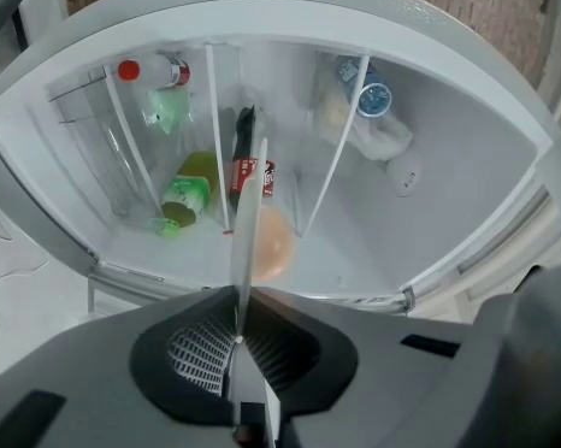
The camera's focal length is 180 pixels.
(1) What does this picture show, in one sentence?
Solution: A gripper is held in front of a white compartment that holds drink bottles, plastic bags and a few other items.
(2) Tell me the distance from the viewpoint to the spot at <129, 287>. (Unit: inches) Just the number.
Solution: 12.8
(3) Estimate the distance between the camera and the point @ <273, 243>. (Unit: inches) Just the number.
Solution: 5.3
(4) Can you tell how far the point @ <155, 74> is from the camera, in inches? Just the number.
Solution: 8.3
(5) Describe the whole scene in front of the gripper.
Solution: A gripper reaches toward a white, fridge-like compartment seen through a strongly curved wide-angle view. Inside are several bottles, a bottle or can with blue on it, clear plastic bags and a rounded orange-pink object, with white dividers running across the space. A thin pale blade-like part of the gripper stands up in the middle of the view.
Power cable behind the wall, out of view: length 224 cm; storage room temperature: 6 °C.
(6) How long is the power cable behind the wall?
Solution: The power cable behind the wall is 224 cm long.
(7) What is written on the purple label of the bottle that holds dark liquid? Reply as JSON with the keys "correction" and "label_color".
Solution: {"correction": "The label on the dark bottle is not purple; it is red with white lettering.", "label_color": "red"}
